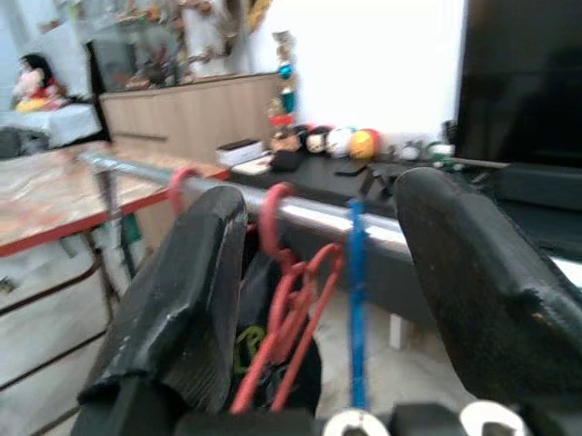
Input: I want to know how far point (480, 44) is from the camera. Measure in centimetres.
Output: 86.3 cm
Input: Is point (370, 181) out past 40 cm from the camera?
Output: yes
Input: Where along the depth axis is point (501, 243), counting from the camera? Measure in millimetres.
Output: 62 mm
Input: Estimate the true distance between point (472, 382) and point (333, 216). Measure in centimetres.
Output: 19.0 cm
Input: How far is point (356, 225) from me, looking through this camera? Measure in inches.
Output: 8.6 in
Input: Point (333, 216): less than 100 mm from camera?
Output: no
